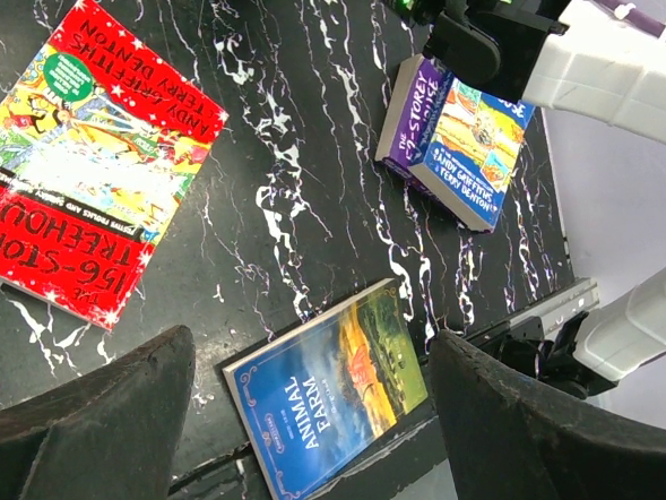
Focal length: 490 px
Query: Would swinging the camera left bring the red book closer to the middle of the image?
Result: yes
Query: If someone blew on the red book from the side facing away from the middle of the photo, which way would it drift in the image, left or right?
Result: right
